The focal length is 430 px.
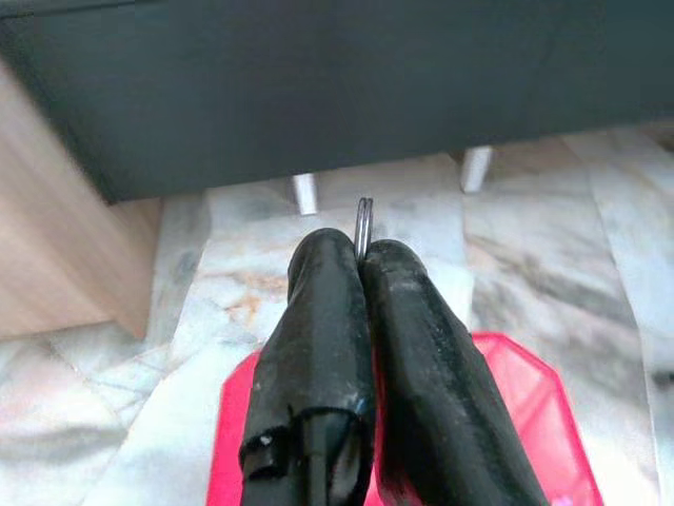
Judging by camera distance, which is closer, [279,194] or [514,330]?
[514,330]

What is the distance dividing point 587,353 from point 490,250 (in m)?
0.275

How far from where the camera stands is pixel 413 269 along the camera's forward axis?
0.077m

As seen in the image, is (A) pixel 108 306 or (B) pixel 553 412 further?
(A) pixel 108 306

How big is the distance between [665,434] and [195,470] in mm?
783

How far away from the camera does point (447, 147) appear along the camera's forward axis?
0.811 meters

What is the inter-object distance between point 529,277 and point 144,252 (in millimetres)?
821

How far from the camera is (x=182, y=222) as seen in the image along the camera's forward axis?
104.6 centimetres

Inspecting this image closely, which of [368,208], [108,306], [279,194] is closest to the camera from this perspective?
[368,208]

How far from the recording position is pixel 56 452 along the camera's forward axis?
0.742 meters

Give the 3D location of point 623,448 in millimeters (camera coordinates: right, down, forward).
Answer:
(472, 328, 696)

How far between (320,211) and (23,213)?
609 millimetres

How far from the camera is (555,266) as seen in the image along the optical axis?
90.7 centimetres

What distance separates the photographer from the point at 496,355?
33.9 centimetres

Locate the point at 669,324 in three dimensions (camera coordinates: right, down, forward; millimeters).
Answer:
(644, 147, 819)

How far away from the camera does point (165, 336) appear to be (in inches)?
34.03

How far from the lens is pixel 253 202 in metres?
1.075

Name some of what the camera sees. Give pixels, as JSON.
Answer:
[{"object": "thin metal key ring", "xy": [363, 224]}]
